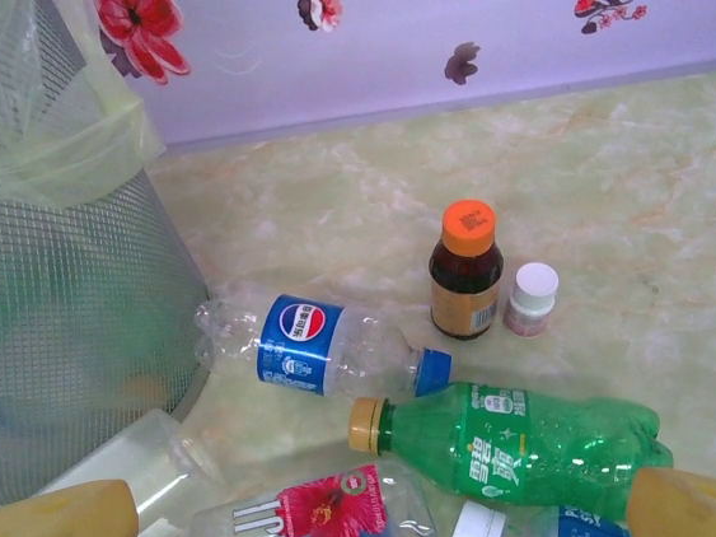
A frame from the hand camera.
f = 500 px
Operator: Would a ruler show the brown orange-capped vial at [467, 260] as wider than 5.2 centimetres?
Robot: no
Operator: 9.5 centimetres wide hole, the blue-capped bottle at [323, 349] pass or not
Robot: yes
Operator: real length of the blue-capped bottle at [323, 349]? No need to be exact. Write numbers in words.
Robot: fifteen centimetres
Operator: Which one is closer to the lens, the blue-capped bottle at [323, 349] or the green soda bottle at [513, 446], in this image?
Robot: the green soda bottle
Operator: Give the depth of the brown orange-capped vial at [467, 260] relative to the camera. No need to be exact. Write numbers in words.
Robot: twenty-seven centimetres
Operator: What's the spatial distance between the blue-capped bottle at [323, 349] and the green soda bottle at [513, 446]? No need to be exact. Write numbers in words.
Robot: eleven centimetres
